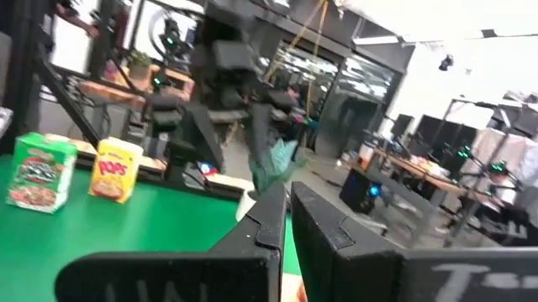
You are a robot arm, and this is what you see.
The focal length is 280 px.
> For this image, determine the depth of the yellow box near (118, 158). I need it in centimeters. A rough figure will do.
57 cm.
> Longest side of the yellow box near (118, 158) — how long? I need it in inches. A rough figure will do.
5 in.
